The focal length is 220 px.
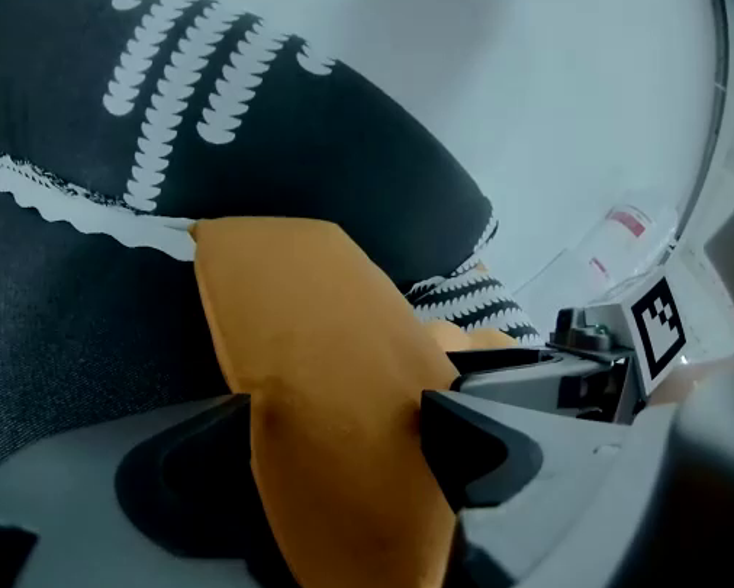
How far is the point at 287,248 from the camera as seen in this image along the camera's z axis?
0.129 m

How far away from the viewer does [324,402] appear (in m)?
0.091

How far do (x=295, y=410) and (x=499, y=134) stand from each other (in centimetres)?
55.6

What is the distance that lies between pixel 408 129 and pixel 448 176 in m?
0.114

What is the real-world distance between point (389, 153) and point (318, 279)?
0.842 feet

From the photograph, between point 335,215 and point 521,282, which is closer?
point 335,215

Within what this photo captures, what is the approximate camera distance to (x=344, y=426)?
87mm

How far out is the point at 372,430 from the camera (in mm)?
90

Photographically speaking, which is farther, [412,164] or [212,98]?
[412,164]

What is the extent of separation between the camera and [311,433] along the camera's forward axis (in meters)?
0.083

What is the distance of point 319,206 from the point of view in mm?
282

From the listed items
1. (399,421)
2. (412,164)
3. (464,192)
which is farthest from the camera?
(464,192)

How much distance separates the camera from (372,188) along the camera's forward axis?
0.980ft

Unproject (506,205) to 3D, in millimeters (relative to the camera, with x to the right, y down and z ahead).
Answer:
(377, -230, 519)

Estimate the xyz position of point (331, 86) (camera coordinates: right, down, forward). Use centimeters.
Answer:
(-3.6, -24.7, 19.9)

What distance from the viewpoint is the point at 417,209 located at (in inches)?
13.87

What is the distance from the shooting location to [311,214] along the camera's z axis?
28.3 centimetres

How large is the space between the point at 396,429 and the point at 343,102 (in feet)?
1.061

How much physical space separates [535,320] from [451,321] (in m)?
0.629

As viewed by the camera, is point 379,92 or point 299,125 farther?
point 379,92

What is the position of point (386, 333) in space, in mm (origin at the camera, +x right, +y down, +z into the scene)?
(10, 20, 114)

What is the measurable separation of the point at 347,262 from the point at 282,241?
0.044 m

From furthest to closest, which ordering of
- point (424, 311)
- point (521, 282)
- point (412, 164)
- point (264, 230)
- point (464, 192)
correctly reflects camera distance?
point (521, 282), point (424, 311), point (464, 192), point (412, 164), point (264, 230)
